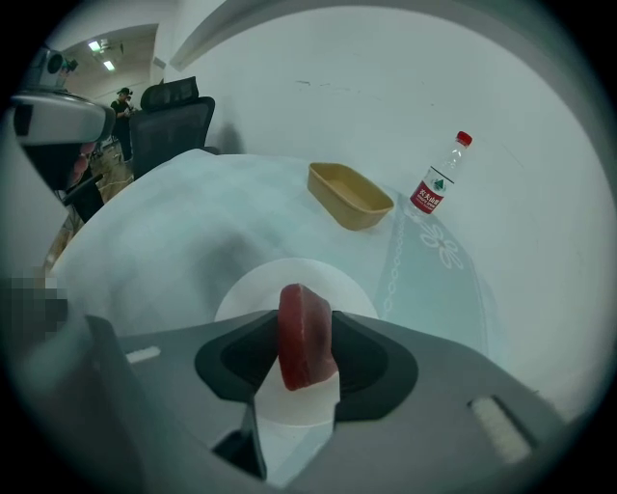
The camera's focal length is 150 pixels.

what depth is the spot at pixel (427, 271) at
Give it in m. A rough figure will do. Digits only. 0.22
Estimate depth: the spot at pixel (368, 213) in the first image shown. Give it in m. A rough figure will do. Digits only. 0.21
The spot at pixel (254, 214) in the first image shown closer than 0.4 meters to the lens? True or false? true
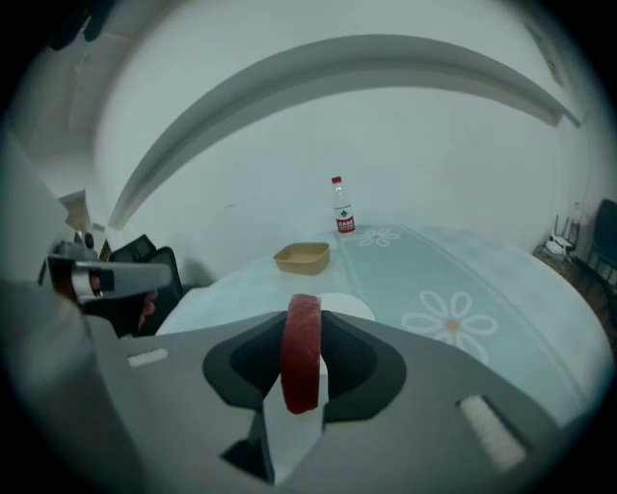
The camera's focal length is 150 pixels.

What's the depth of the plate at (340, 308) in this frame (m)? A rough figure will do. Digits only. 0.26
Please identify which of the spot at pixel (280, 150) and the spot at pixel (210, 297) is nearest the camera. spot at pixel (210, 297)
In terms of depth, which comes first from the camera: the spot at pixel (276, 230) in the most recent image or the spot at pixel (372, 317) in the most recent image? spot at pixel (372, 317) in the most recent image
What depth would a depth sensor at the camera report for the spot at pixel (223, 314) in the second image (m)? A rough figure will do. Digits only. 0.31
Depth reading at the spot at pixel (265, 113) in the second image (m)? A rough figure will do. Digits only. 0.51
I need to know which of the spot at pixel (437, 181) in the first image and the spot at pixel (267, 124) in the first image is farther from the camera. spot at pixel (267, 124) in the first image
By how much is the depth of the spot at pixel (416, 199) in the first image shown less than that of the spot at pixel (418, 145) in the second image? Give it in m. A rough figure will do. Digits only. 0.17
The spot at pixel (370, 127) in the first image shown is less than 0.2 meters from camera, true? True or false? false
